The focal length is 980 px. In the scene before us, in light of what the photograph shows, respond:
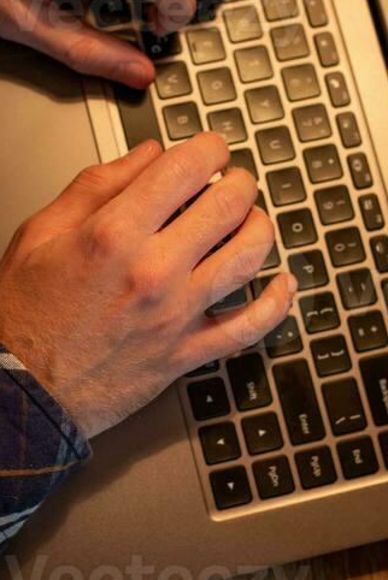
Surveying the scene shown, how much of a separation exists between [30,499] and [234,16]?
310 millimetres

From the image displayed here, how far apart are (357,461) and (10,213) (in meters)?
0.25

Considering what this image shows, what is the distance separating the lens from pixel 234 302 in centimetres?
57

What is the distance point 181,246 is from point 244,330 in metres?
0.06

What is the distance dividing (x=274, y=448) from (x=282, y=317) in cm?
8

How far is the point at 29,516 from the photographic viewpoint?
1.74ft

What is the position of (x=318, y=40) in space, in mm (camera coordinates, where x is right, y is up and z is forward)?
(75, 151, 598)

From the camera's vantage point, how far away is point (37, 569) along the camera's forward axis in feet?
1.77

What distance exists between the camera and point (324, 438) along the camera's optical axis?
56cm

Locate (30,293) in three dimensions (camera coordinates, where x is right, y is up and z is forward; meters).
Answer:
(-0.09, 0.00, 0.54)

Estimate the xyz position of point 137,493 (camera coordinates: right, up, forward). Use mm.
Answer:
(-32, -115, 547)

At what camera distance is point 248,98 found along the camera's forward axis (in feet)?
1.92

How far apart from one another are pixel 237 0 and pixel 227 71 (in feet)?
0.15

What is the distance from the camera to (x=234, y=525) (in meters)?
0.55

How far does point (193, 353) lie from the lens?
0.54 metres

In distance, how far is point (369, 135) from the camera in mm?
593

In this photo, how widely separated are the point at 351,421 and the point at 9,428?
193 mm

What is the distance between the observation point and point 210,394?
556 millimetres
